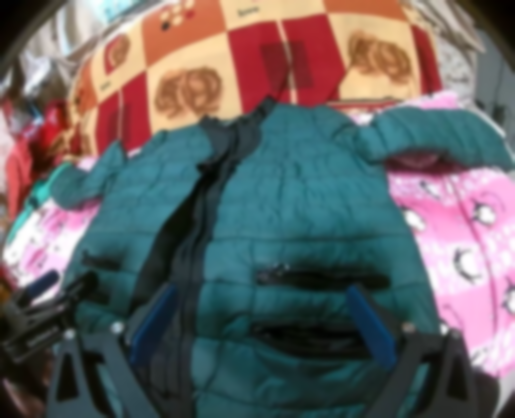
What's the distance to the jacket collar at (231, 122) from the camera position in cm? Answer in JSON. {"estimate_cm": 36.5}
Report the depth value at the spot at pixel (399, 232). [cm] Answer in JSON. {"estimate_cm": 15.6}
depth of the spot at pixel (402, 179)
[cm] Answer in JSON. {"estimate_cm": 26.3}
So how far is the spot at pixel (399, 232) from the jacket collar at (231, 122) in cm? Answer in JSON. {"estimate_cm": 36.1}
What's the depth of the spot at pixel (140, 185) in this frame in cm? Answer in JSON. {"estimate_cm": 27.1}
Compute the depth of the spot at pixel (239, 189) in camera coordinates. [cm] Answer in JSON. {"estimate_cm": 22.9}
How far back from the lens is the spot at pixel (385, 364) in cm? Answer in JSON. {"estimate_cm": 5.5}
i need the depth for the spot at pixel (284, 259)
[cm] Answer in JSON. {"estimate_cm": 16.3}
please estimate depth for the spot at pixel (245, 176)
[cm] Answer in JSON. {"estimate_cm": 24.7}
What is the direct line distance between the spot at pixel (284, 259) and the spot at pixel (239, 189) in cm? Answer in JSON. {"estimate_cm": 10.6}
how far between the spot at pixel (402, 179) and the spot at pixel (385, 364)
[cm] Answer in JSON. {"estimate_cm": 31.2}
